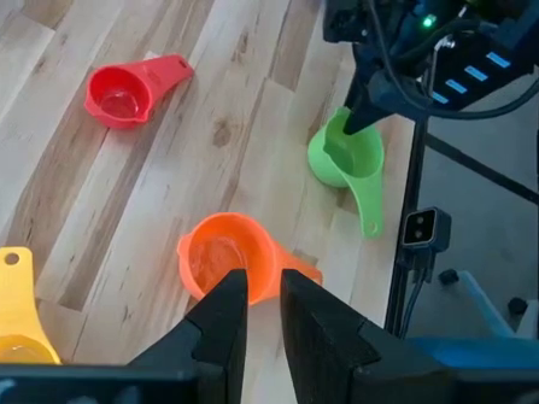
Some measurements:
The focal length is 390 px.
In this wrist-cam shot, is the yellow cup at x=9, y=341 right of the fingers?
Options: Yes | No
No
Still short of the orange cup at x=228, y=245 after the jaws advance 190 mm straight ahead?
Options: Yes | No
Yes
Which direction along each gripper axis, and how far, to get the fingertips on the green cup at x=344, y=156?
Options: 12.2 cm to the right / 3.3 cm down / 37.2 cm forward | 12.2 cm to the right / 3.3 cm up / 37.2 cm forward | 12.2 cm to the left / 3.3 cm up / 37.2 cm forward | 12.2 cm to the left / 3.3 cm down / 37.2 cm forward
12.2 cm to the right / 3.3 cm down / 37.2 cm forward
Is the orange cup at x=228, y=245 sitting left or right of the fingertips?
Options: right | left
left
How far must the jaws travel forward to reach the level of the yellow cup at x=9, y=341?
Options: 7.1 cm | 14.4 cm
14.4 cm
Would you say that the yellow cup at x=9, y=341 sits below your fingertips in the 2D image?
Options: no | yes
yes
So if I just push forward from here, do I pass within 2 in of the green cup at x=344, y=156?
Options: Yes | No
No
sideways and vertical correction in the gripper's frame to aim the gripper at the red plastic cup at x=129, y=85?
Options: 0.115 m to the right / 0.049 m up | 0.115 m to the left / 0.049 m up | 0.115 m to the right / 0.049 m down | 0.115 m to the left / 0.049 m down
0.115 m to the left / 0.049 m up
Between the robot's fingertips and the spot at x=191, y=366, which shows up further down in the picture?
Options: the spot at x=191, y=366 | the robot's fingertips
the spot at x=191, y=366
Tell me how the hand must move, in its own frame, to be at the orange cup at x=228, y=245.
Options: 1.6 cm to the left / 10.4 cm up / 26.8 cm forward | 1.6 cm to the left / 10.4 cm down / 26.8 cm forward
1.6 cm to the left / 10.4 cm down / 26.8 cm forward
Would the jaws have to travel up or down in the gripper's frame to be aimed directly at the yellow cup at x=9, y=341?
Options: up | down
down
